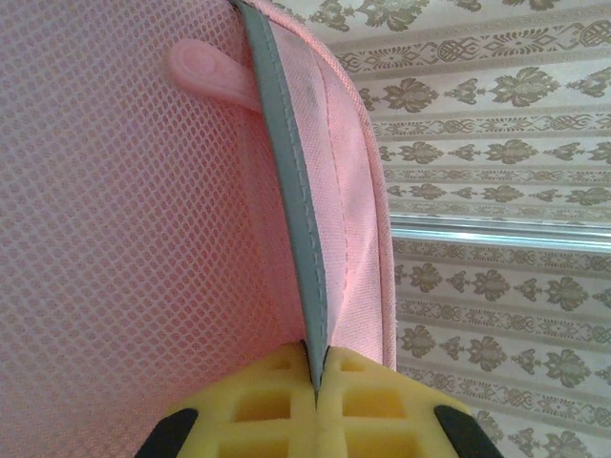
**How far does the surface at x=173, y=81 lie from the point of view of this shot in m?**
~0.086 m

**Can you tell if the surface at x=105, y=310 is more than 0.2 m away from the camera? Return a boolean.**
false

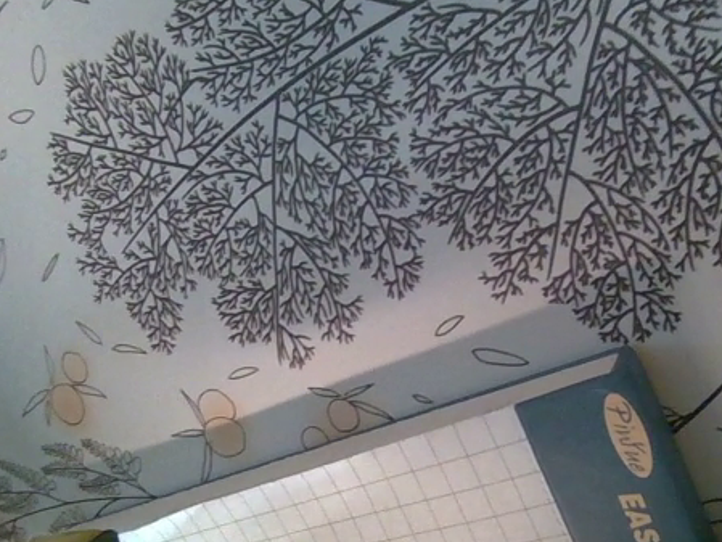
**How far does the surface at x=471, y=90 lie from the point of view of this shot in m?**
~0.093 m

**Can you tell if the surface at x=378, y=87 is more than 0.2 m away from the camera? Return a boolean.**
false

